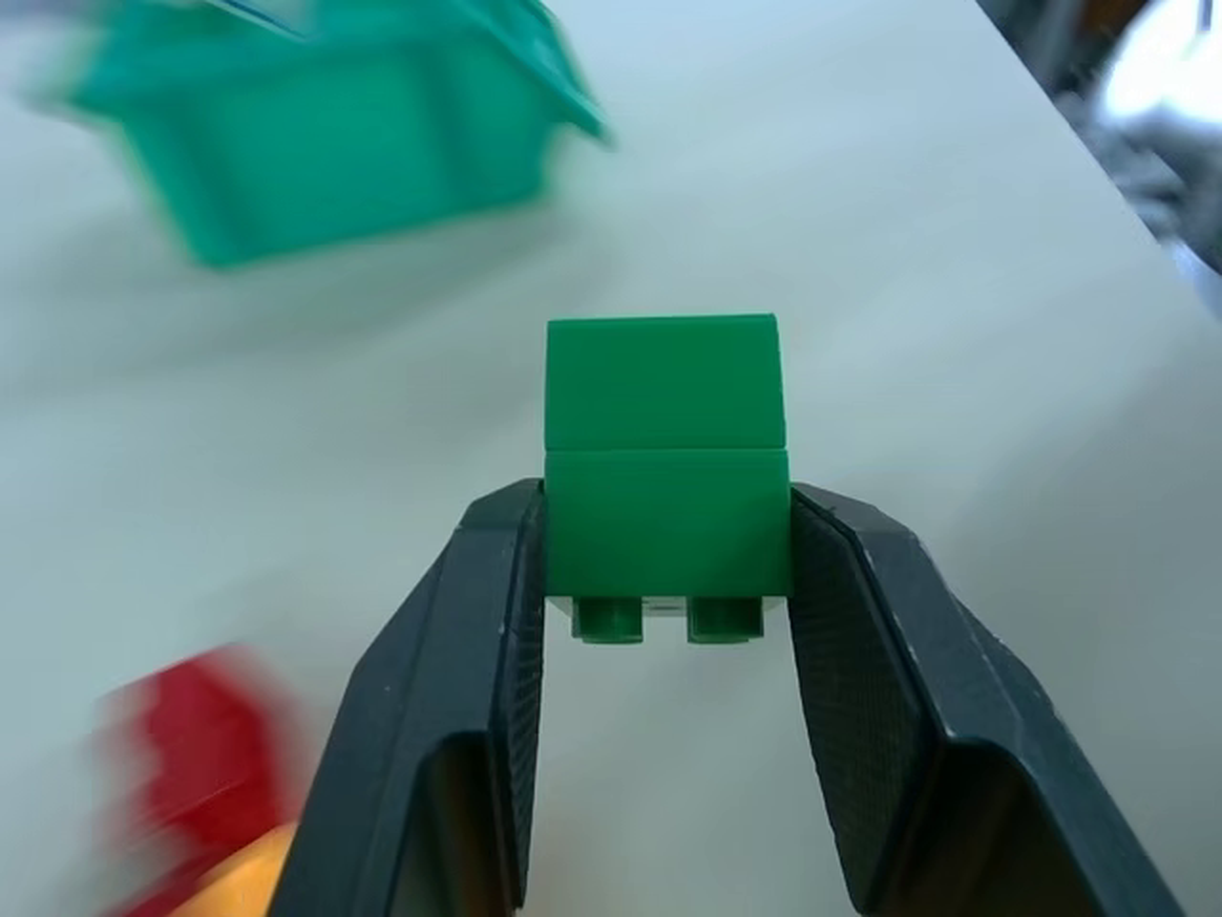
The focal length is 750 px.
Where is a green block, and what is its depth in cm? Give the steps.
Position in the image: (665, 474)
Opposite edges: (668, 318), (668, 597)
Apparent size = 597 − 318 = 279 px
True size ≈ 3.6 cm
Distance from the camera = focal length × true size ÷ apparent size = 750 × 3.6 ÷ 279 = 9.7 cm
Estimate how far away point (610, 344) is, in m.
0.099
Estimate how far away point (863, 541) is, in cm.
7.3
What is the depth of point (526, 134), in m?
0.256
